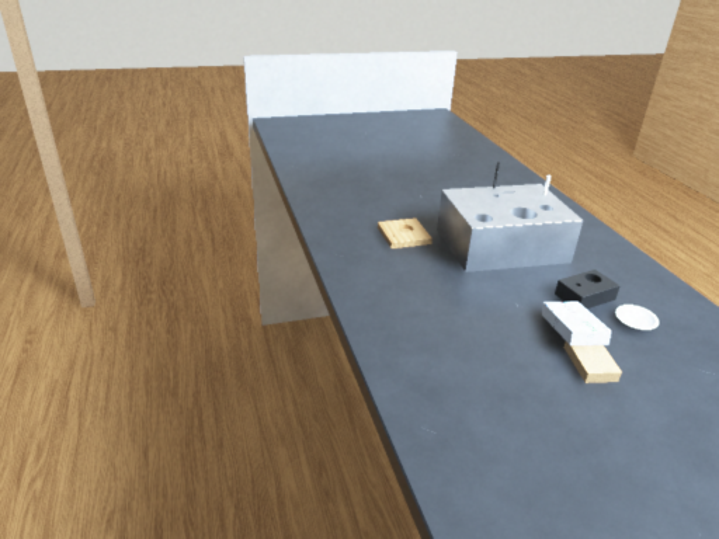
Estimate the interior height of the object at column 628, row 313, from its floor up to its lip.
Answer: 0.7 cm.
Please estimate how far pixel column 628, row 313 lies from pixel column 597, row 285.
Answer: 5.7 cm.
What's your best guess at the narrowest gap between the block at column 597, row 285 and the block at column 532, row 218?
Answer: 6.0 cm.
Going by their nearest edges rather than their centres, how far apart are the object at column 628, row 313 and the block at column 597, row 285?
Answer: 2.3 cm.
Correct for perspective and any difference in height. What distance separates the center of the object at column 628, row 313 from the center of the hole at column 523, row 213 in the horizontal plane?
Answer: 21.7 cm.
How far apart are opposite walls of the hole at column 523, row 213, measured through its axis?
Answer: 4.2 cm.
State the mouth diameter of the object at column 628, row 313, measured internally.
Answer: 4.8 cm.
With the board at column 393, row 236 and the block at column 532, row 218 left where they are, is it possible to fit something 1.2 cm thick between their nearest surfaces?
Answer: Yes.
